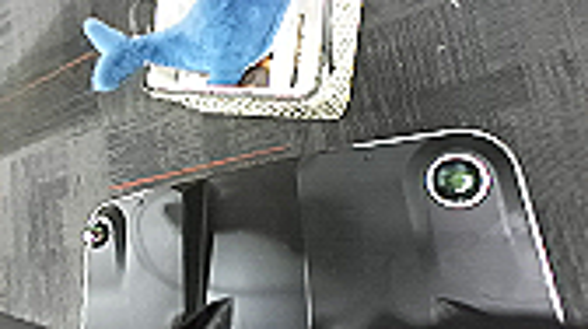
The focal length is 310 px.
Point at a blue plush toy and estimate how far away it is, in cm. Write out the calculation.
Position in the image: (218, 40)
Edges: (97, 48), (271, 38)
Apparent span = sqrt((271 - 97)^2 + (48 - 38)^2) = 174 px
Physical span: about 32.1 cm
Depth = focal length * physical span / apparent span = 310 * 32.1 / 174 = 57.2 cm
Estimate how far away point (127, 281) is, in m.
0.486
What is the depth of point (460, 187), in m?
0.293
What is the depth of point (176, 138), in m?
0.830
